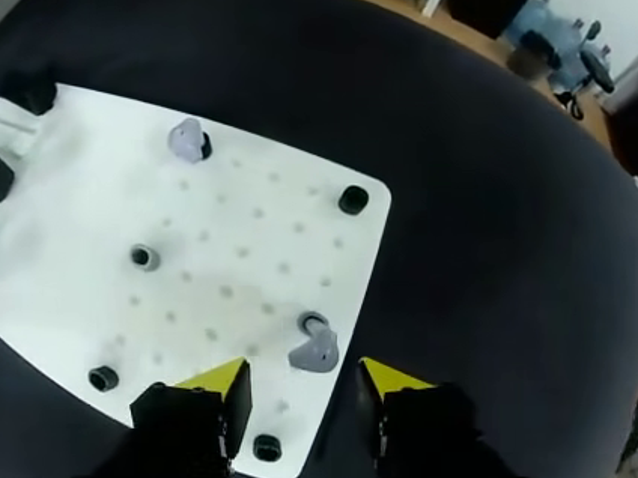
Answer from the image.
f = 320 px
**Question:** Depth comparison between the lavender earbud at pixel x=312, y=343 and the point at x=393, y=271: which is farther?
**Answer:** The point at x=393, y=271

**Question:** Quick one: depth of the point at x=324, y=157?
**Answer:** About 17.0 centimetres

**Question:** The point at x=211, y=224: less than 10 centimetres from camera?
**Answer:** No

**Question:** Which of the point at x=554, y=352 and the point at x=322, y=439 is at the front, depth-wise?
**Answer:** The point at x=322, y=439

**Question:** How far from the camera would you say the point at x=292, y=390 is?
**Answer:** About 13.1 centimetres

**Question:** The point at x=211, y=224 and the lavender earbud at pixel x=312, y=343: distance?
**Answer:** About 7.4 centimetres

**Question:** How far is it from the point at x=324, y=157 over to the point at x=322, y=439?
**Answer:** About 14.6 centimetres

**Question:** does the point at x=149, y=323 sit further than 20 centimetres away from the lens
**Answer:** No

